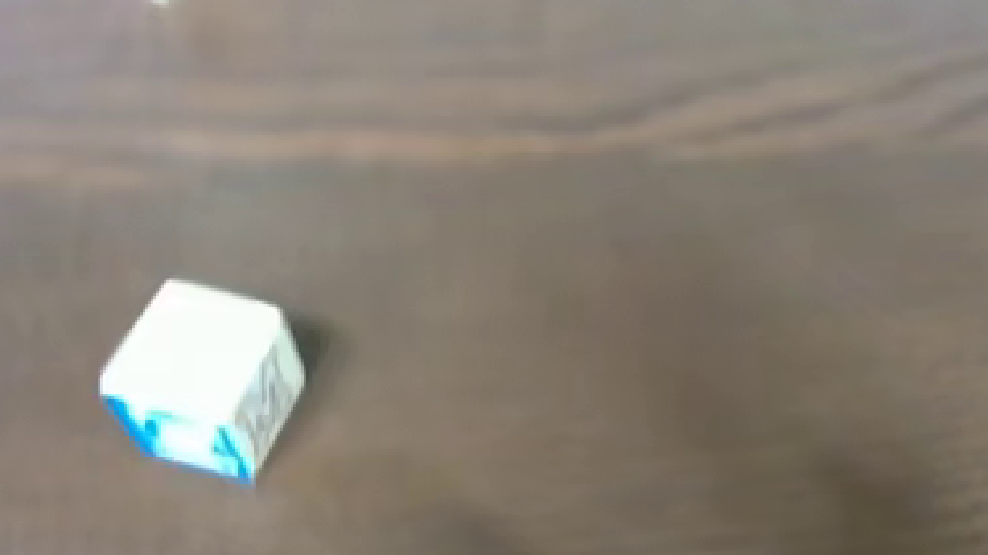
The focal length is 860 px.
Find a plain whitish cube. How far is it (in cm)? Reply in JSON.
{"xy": [204, 379], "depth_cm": 18.9}
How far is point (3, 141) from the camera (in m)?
0.269
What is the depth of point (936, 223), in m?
0.272
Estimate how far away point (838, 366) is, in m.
0.238
